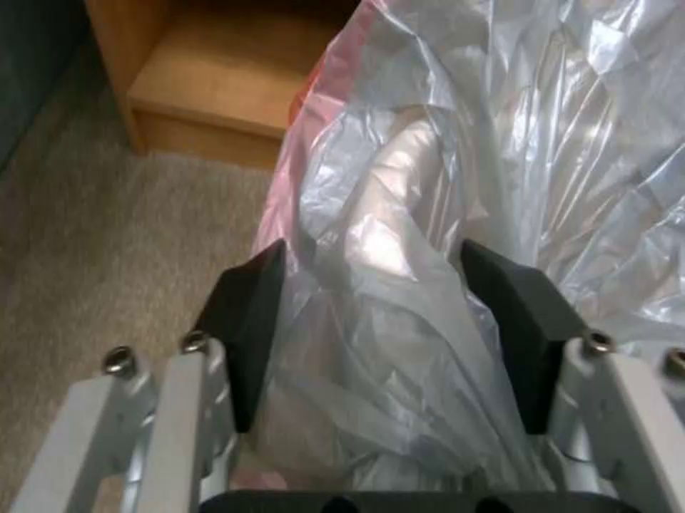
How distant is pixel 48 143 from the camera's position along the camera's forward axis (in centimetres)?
43.5

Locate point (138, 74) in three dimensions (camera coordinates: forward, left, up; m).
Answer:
(0.419, 0.245, 0.163)

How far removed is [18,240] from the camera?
0.381 metres

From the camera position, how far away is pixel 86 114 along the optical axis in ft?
1.520

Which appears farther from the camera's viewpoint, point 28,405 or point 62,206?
point 62,206

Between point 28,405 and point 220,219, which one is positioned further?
point 220,219

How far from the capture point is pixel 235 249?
41.5 cm

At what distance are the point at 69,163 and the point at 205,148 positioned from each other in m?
0.164

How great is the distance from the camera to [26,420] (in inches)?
12.46

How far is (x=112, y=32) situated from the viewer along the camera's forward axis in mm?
365

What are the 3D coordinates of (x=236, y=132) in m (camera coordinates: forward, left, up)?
(0.429, 0.130, 0.113)

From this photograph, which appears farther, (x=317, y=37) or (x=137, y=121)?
(x=317, y=37)

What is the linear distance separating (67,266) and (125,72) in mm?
175

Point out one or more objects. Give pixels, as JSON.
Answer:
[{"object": "bag", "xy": [399, 213]}]

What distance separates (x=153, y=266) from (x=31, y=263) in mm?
123

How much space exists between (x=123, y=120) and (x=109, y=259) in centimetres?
16.6

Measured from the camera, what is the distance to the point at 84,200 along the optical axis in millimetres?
413

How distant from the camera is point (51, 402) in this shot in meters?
0.325
